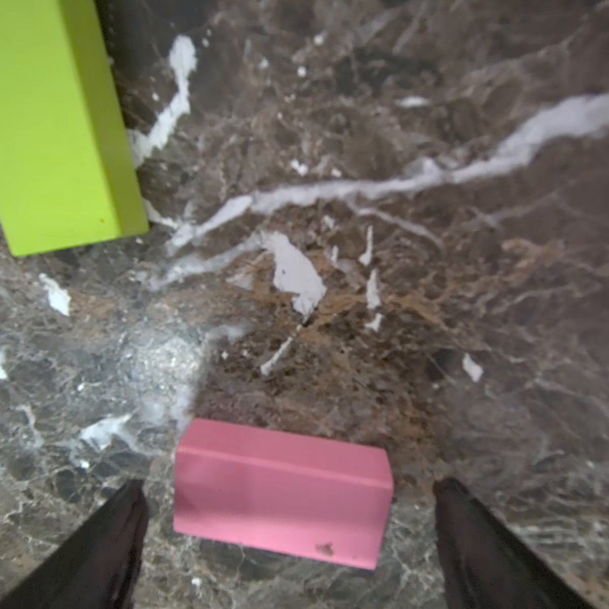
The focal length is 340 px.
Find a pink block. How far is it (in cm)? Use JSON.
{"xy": [277, 491], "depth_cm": 9.1}
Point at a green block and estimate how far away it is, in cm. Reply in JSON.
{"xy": [23, 49], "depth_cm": 7.1}
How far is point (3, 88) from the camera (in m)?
0.073
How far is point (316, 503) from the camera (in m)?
0.091
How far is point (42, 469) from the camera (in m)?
0.120
